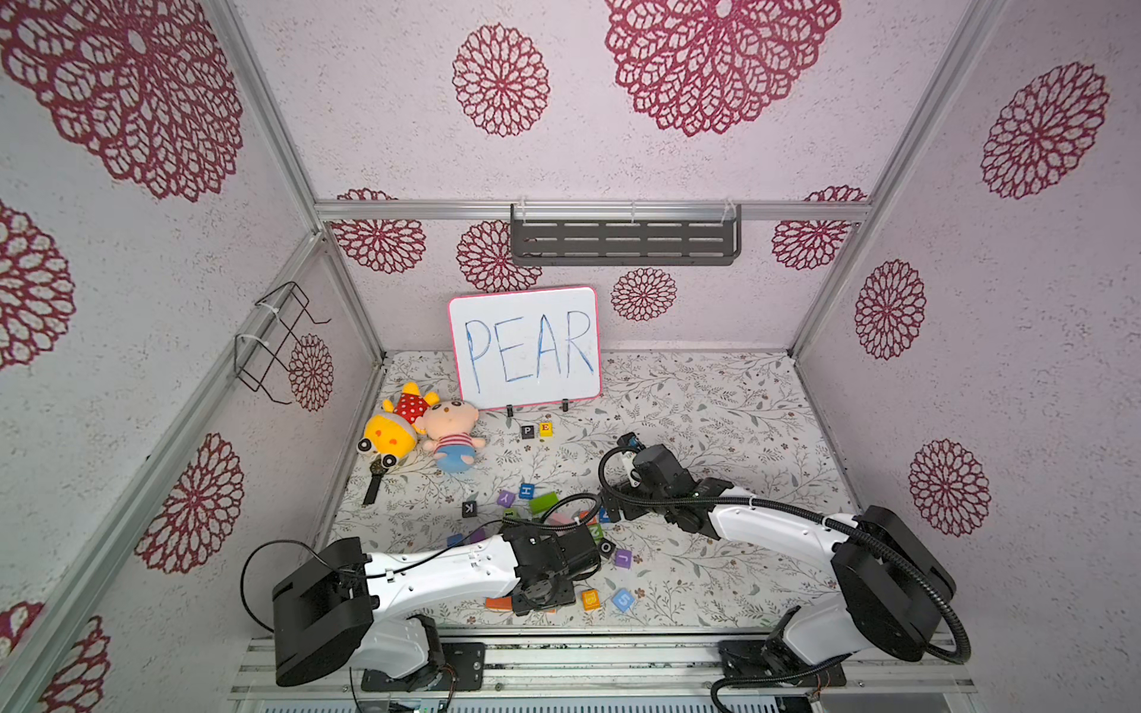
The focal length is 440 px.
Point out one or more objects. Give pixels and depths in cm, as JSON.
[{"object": "yellow red plush toy", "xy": [391, 434], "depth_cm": 98.4}, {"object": "pink framed whiteboard", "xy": [528, 347], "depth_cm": 106.2}, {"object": "purple block", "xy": [624, 558], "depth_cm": 86.7}]
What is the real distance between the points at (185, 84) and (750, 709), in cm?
129.7
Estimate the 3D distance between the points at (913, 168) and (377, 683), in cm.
135.9
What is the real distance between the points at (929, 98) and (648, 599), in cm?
103.7
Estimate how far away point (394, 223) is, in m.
0.984
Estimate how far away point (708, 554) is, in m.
0.886
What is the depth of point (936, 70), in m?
0.766
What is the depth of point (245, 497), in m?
0.777
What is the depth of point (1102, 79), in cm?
56.3
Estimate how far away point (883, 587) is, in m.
0.436
